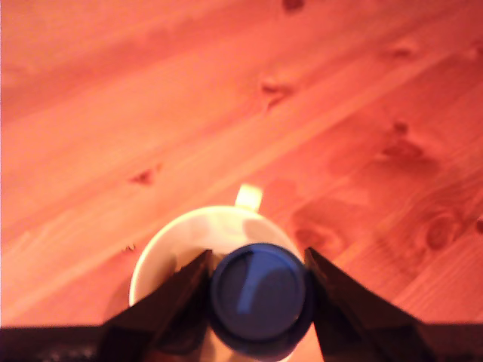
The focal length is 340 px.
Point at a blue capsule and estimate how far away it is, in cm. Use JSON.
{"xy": [259, 299], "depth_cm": 10.9}
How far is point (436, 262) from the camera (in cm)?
26.5
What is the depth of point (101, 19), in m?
0.34
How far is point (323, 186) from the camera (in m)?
0.28
